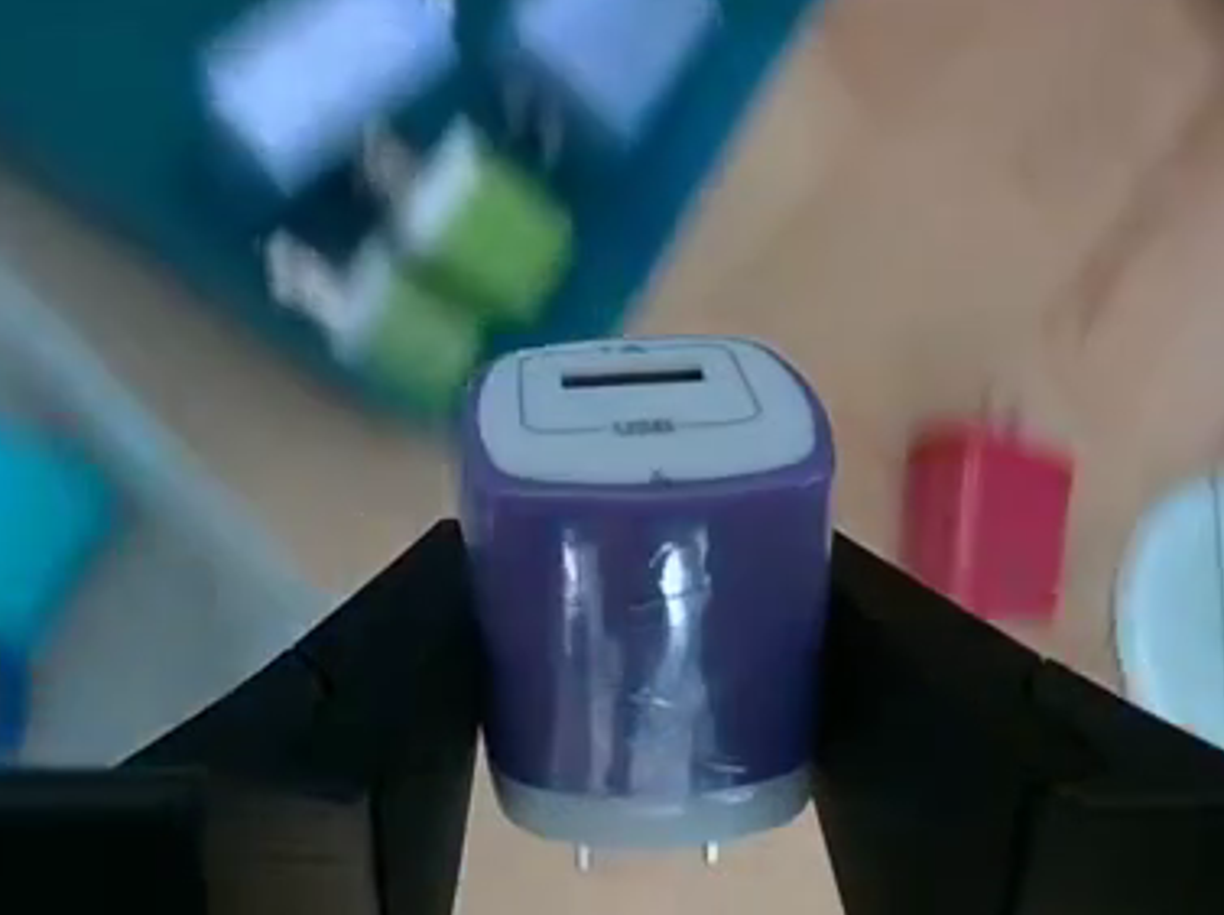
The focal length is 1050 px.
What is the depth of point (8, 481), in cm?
20.4
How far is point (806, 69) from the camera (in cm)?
34.2
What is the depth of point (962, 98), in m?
0.369
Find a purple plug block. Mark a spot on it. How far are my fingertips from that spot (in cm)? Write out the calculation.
Where the fingertips would meet: pixel (626, 567), depth ≈ 11.0 cm
Purple plug block: pixel (644, 562), depth ≈ 8.0 cm
Forward = object depth - fingertip depth = 8.0 - 11.0 = -3.0 cm
Right of the fingertips ≈ -0.1 cm
Down from the fingertips ≈ -0.6 cm
Straight-line distance = √(forward² + right² + down²) = √((-3.0)² + (-0.1)² + (-0.6)²) = 3.1 cm
